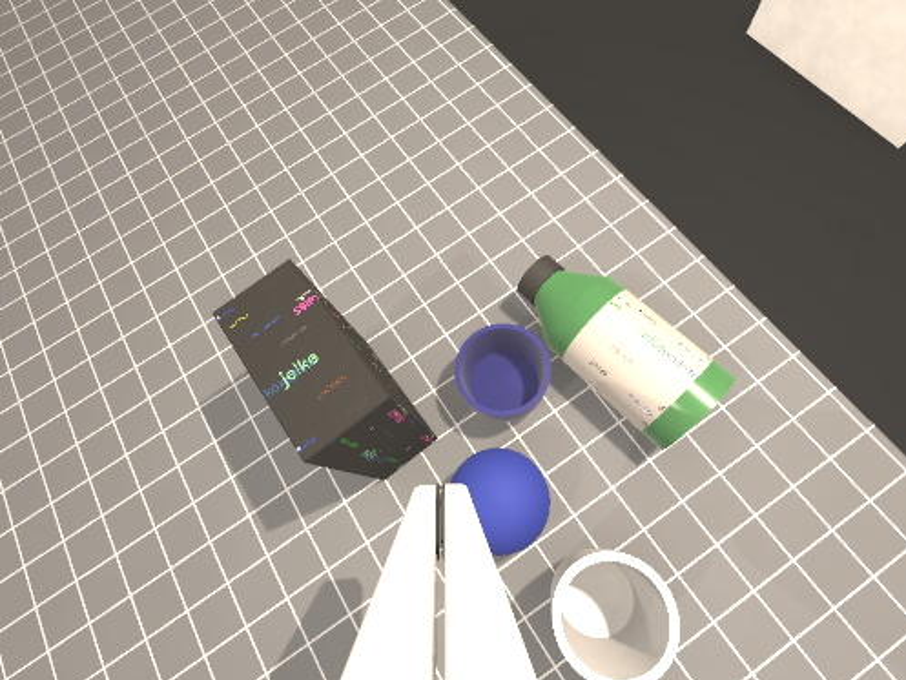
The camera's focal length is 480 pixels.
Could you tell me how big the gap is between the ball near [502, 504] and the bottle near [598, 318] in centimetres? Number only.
5.7
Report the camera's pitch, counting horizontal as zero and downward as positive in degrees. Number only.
69
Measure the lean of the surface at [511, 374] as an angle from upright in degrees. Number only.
90
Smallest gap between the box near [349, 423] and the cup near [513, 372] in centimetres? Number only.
2.7
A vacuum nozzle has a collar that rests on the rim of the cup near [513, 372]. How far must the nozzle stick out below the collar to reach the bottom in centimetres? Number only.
3.5
